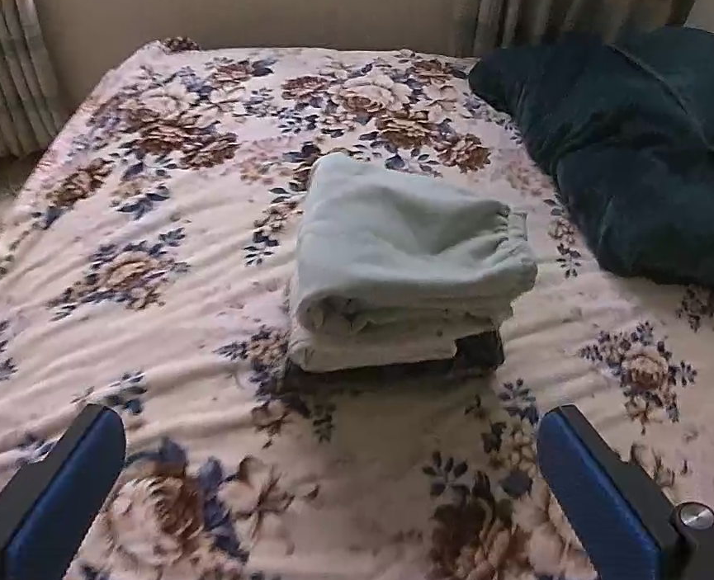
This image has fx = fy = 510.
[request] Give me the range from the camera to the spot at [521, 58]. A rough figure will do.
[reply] 1158 mm
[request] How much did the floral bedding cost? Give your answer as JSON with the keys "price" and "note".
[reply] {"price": null, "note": "I can't tell the price from the photo."}
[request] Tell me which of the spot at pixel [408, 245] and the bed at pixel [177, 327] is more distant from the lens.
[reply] The bed
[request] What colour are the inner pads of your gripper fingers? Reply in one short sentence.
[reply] The inner pads of my gripper fingers are blue.
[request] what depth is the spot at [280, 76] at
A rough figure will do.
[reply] 1234 mm
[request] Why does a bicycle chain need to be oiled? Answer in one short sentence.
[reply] Oil reduces friction and wear between the chain's moving parts and helps prevent rust.
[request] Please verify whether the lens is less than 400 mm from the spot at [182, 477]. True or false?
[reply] False
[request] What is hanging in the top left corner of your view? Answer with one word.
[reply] Curtain
